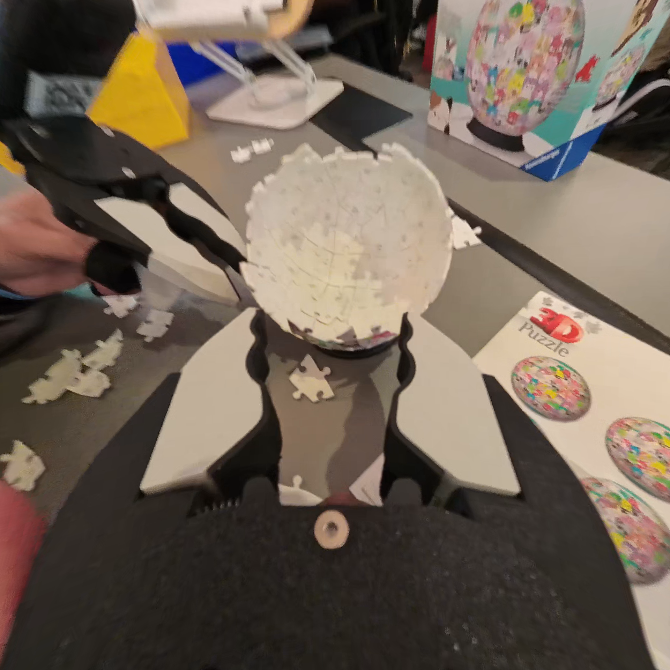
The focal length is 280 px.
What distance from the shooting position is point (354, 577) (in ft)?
0.14

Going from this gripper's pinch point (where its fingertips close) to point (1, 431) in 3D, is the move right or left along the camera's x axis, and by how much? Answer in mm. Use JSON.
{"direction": "left", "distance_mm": 278}

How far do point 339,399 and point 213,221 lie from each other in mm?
161

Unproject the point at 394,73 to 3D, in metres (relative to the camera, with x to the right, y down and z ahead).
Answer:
(0.239, -1.044, 1.122)

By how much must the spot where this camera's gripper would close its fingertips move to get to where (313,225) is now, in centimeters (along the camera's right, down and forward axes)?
(-1.5, -6.8, 5.8)

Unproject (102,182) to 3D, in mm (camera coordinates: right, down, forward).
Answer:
(-138, -90, 167)

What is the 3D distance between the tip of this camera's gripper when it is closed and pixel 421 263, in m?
0.08

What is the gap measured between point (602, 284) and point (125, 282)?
0.35m

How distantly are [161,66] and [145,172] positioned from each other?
16.57 inches

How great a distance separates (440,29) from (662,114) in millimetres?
1671

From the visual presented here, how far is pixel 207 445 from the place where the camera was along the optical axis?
0.07 m

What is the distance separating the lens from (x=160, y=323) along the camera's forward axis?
271 millimetres

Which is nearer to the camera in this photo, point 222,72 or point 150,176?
point 150,176

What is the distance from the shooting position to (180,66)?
0.63 m

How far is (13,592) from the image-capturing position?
164mm

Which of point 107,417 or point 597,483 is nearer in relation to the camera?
point 597,483

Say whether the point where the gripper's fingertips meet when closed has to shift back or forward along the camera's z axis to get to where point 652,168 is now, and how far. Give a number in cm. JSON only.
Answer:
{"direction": "forward", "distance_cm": 103.7}

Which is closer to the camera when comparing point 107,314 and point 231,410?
point 231,410

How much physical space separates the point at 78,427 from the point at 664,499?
38.8 centimetres

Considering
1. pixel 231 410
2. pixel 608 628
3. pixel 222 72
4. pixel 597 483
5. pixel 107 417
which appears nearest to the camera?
pixel 608 628

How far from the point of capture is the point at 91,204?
0.520ft

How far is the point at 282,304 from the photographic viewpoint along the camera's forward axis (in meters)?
0.18

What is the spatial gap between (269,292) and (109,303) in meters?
0.23

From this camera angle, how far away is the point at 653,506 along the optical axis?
147mm

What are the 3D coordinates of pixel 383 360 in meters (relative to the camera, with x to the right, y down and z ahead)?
(0.037, 0.020, 0.216)

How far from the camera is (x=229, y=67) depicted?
0.49 metres

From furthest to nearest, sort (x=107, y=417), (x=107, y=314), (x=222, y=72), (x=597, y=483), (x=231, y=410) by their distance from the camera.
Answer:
1. (x=222, y=72)
2. (x=107, y=314)
3. (x=107, y=417)
4. (x=597, y=483)
5. (x=231, y=410)
